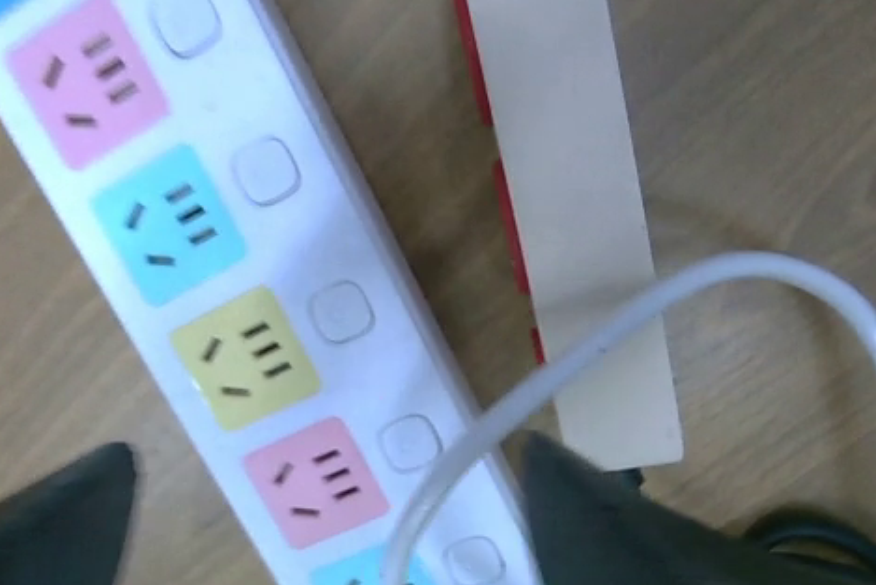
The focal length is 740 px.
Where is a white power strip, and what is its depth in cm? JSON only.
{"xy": [118, 32], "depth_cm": 19.4}
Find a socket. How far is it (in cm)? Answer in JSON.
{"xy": [243, 356], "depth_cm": 21.5}
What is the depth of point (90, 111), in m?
0.20
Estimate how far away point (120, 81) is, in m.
0.20
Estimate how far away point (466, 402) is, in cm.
21.2
